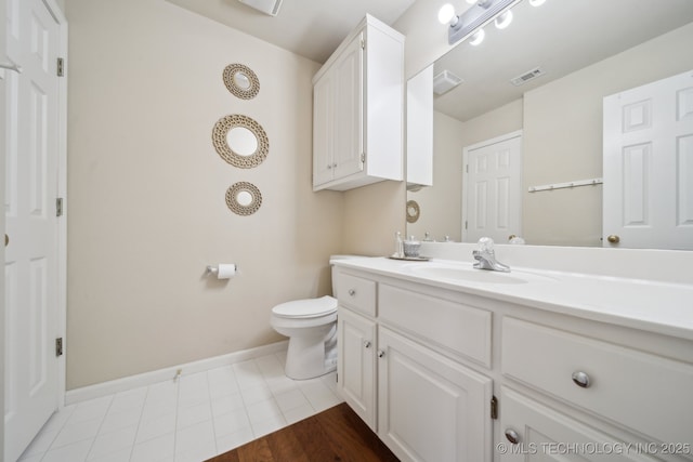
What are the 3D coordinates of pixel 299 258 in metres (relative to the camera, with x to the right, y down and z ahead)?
(-0.40, 0.23, 2.08)

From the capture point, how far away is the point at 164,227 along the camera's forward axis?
1.58 metres

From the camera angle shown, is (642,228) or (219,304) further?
(219,304)

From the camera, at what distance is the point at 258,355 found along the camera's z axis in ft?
6.17

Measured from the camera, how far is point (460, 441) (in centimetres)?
72

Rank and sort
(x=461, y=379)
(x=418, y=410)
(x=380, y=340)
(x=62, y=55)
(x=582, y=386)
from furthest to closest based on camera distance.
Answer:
(x=62, y=55)
(x=380, y=340)
(x=418, y=410)
(x=461, y=379)
(x=582, y=386)

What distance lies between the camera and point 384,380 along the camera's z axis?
1.00m

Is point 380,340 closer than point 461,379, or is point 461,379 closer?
point 461,379

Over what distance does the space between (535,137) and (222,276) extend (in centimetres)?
192

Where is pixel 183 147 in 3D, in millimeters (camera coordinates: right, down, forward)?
(-1074, -550, 1628)

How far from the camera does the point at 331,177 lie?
72.3 inches

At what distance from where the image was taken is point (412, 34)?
63.8 inches

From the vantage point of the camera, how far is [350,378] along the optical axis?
1.23 m

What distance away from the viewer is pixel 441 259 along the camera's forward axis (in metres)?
1.42

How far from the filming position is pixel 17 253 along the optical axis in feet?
3.33

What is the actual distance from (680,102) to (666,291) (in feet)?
1.91

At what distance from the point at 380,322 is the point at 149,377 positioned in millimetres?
1538

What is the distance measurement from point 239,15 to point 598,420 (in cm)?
251

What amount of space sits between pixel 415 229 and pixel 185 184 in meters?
1.54

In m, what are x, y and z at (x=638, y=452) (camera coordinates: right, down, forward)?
(0.52, 0.40, 0.44)

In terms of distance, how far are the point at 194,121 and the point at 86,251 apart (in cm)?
100

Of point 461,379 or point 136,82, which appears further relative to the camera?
point 136,82

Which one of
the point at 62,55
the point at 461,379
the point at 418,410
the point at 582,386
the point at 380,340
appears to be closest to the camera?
the point at 582,386
